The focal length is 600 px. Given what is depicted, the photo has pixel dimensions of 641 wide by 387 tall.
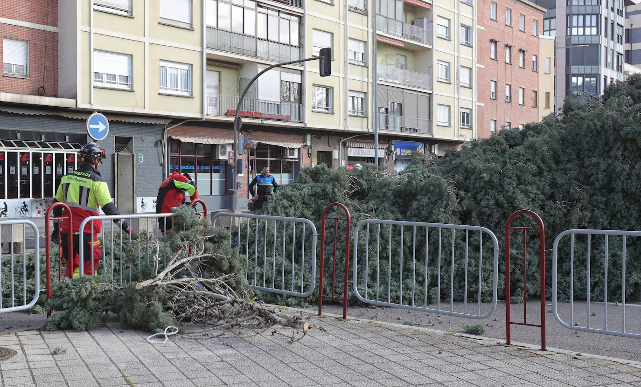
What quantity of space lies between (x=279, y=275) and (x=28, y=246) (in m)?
3.39

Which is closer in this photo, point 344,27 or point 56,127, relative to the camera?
point 56,127

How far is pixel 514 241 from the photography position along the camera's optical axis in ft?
32.2

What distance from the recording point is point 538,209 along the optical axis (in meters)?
10.3

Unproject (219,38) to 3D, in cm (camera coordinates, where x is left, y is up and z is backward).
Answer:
(484, 741, -2867)

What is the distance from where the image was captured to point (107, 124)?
13820 mm

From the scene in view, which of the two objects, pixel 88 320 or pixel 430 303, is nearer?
pixel 88 320

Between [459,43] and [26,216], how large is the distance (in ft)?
105

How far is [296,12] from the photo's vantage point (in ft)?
106

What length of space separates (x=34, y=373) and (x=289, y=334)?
225cm

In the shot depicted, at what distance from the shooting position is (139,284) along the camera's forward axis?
5621 mm

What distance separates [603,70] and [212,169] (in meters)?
53.0

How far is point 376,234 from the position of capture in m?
8.40

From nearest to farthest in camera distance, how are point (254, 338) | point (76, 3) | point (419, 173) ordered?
point (254, 338)
point (419, 173)
point (76, 3)

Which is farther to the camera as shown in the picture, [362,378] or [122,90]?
[122,90]

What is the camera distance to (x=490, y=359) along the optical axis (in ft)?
16.8

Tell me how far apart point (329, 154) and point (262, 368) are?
3135 cm

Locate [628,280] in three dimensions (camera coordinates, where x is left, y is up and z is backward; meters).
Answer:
(-4.86, -1.37, -9.45)

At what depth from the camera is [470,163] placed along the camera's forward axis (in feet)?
36.2

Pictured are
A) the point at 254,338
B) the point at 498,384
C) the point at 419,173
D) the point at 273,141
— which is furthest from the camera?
the point at 273,141

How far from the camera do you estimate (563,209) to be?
1023 cm

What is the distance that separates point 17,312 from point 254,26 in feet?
82.7

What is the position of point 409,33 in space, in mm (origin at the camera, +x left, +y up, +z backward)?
(-6005, 10740, -40250)
